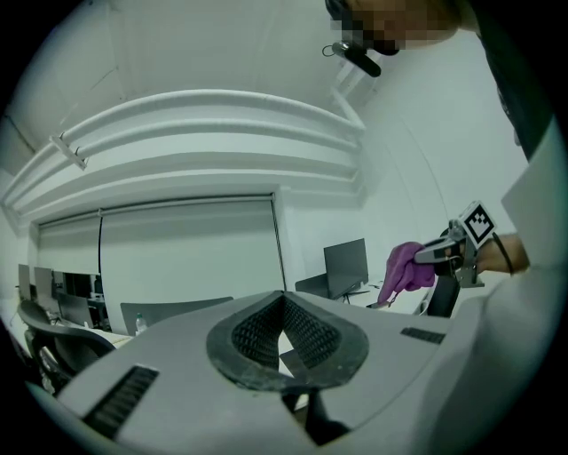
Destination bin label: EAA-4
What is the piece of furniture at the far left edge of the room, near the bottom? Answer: A dark office chair
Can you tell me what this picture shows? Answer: It is a wide fisheye view from a gripper in a white office, with a pale table, monitors, a chair, and a person at the right using a handheld device with a black and white marker.
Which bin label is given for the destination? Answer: The destination bin label is EAA-4.
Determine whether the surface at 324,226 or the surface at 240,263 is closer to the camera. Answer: the surface at 240,263
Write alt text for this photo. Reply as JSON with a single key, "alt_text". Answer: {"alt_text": "Fisheye view from a gripper over a pale table in a white office, with a person on the right holding a second gripper device."}
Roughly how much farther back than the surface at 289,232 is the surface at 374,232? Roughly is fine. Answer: The surface at 374,232 sits 334 millimetres further back.
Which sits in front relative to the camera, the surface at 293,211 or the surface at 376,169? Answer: I'd say the surface at 293,211.
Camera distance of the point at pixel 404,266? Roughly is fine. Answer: About 232 millimetres.
